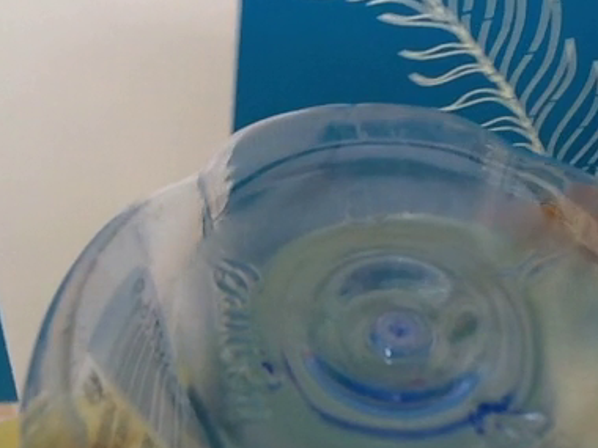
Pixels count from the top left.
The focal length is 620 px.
The surface at (537, 69) is how far from the camera, in cm? No need to be exact. Return JSON.
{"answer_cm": 30}
Along the viewing direction, how far away is the surface at (52, 0), in cm? No need to be exact. Return JSON.
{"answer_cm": 26}
How far off is the surface at (537, 69) from the surface at (291, 66), in cm? No need to be exact. Return JSON.
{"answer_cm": 13}
Give the depth of the surface at (291, 66) relative to the camera. Give it in cm. No need to be exact. Return JSON.
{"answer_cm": 29}
Estimate the camera's range to the surface at (438, 98). Give it in cm. No need to be exact. Return JSON.
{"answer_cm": 31}
Let me know the depth of the surface at (595, 142). Give it in cm. No need to be exact. Return JSON.
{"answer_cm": 33}
Estimate how far from the lens the surface at (430, 107) is. Give it in cm. No need to be exact. Return JSON.
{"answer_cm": 31}
What's the depth of the surface at (151, 91) in this frame, in cm? No need to be exact. Return JSON.
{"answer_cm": 29}
